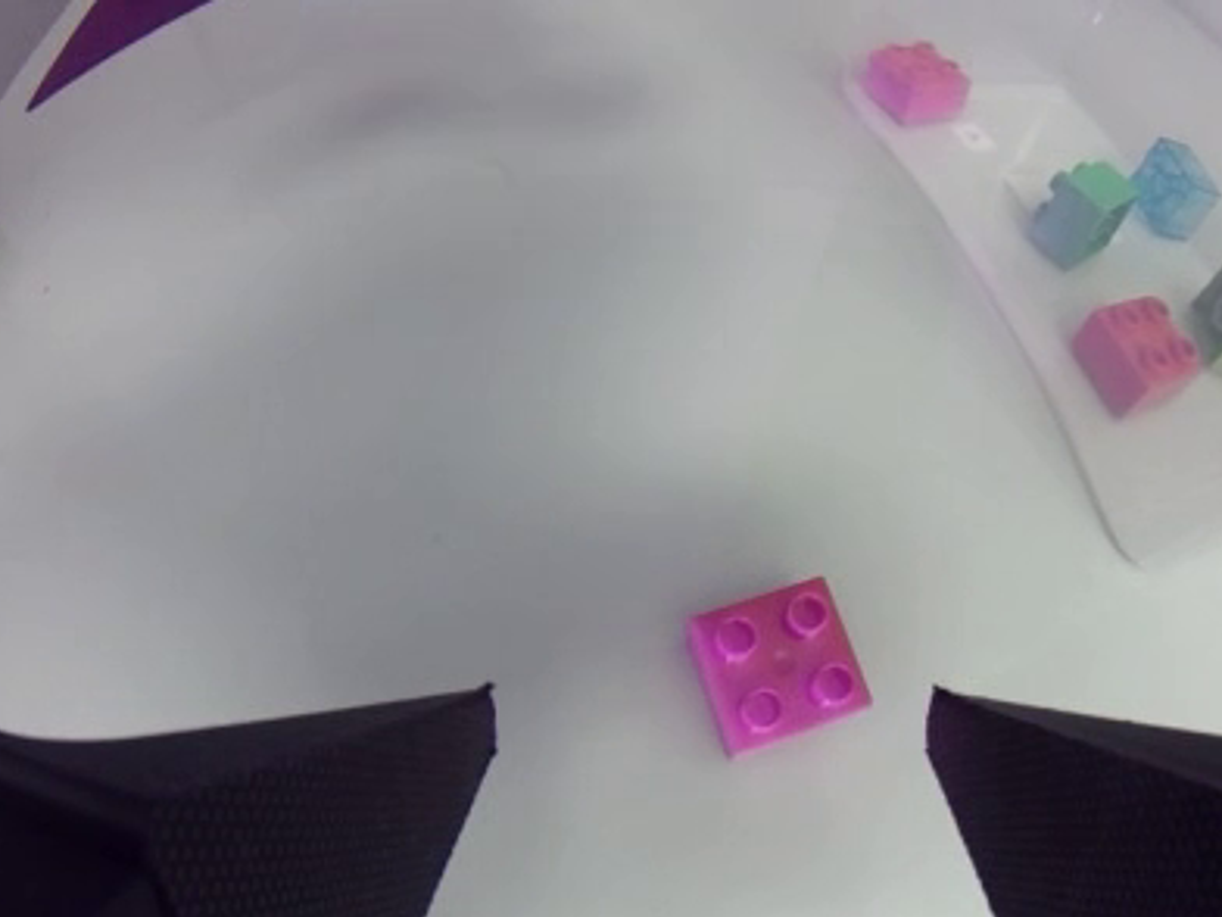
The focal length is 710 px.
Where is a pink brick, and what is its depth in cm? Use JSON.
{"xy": [784, 665], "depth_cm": 14.8}
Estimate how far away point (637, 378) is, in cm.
19.4
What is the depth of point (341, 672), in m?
0.16
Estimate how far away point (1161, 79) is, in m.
0.31
